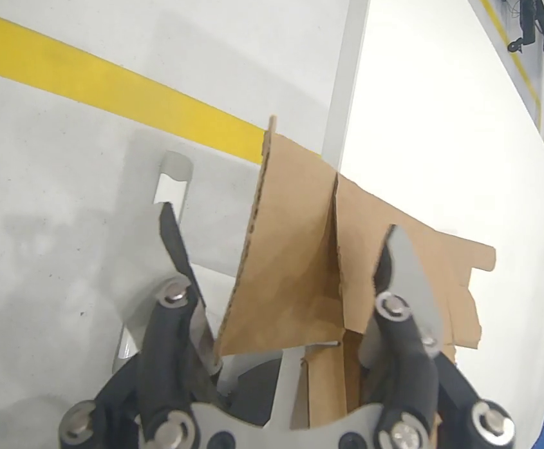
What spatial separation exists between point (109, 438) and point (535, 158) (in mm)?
523

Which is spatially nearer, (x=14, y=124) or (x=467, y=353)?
(x=467, y=353)

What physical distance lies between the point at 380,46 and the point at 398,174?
69mm

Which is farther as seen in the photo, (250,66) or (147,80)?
(250,66)

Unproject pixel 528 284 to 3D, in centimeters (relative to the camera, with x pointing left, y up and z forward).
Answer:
(-38.2, -8.9, 42.3)

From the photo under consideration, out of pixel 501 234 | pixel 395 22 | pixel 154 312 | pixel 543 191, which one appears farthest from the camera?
pixel 543 191

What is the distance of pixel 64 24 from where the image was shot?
575 mm

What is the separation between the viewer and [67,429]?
0.068 m

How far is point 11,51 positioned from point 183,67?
1.029ft

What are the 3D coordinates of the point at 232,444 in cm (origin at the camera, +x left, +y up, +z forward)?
(0.8, -4.2, 5.8)

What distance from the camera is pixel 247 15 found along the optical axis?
80.8 cm

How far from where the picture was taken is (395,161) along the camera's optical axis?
0.564ft

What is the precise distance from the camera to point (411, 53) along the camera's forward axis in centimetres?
17.7

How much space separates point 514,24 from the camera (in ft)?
7.192

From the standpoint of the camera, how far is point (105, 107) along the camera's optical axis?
2.036 feet

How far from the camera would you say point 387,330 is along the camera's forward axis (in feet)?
0.261
